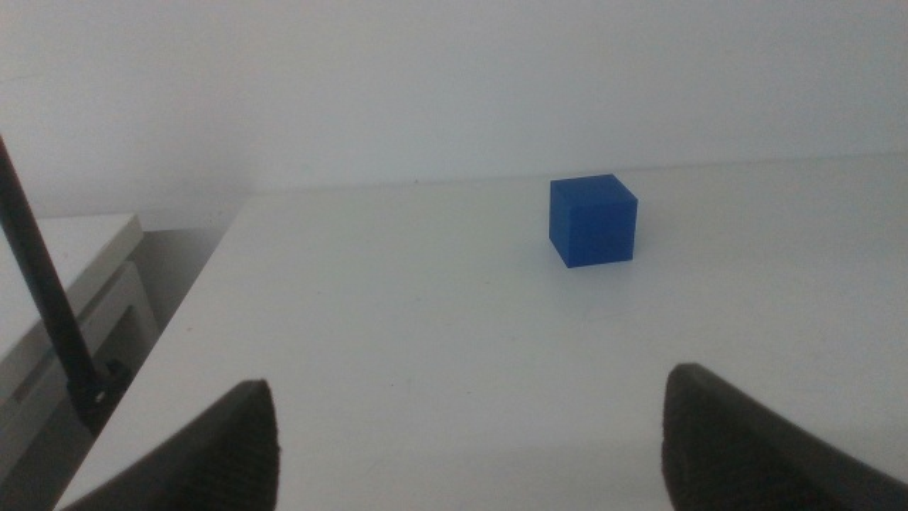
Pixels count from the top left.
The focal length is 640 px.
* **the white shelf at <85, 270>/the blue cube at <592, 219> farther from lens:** white shelf
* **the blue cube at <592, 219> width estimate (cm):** 6
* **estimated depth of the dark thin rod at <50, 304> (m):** 0.45
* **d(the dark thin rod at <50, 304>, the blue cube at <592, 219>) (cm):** 39
